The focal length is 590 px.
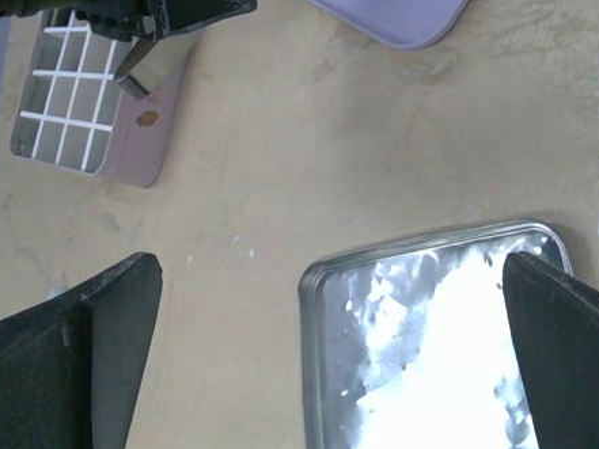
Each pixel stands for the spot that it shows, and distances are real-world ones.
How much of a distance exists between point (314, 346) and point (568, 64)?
0.795 ft

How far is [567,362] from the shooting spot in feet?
0.352

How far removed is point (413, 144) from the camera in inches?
15.26

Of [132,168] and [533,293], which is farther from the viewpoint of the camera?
[132,168]

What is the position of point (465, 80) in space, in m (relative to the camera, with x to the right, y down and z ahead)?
(0.106, -0.092, 0.369)

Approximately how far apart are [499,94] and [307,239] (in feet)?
0.551

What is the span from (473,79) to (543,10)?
58mm

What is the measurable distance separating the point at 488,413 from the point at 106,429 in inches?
10.37

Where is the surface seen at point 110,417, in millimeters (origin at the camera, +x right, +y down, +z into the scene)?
(-37, 38, 120)

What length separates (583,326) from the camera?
9.9 centimetres

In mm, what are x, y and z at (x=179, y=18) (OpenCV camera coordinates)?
(-68, -119, 339)

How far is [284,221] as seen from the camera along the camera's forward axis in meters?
0.449

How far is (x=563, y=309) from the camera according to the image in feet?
0.357

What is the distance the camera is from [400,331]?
37.0cm

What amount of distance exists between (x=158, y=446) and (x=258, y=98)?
0.302 m

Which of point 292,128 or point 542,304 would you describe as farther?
point 292,128

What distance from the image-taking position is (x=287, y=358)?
431mm

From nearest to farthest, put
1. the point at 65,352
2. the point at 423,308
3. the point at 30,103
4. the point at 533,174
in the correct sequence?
1. the point at 65,352
2. the point at 533,174
3. the point at 423,308
4. the point at 30,103

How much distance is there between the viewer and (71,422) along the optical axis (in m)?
0.103

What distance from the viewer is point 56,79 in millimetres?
594

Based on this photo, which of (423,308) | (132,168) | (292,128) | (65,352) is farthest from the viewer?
(132,168)

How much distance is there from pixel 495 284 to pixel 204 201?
0.266 metres

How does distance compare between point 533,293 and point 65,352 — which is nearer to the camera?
point 65,352
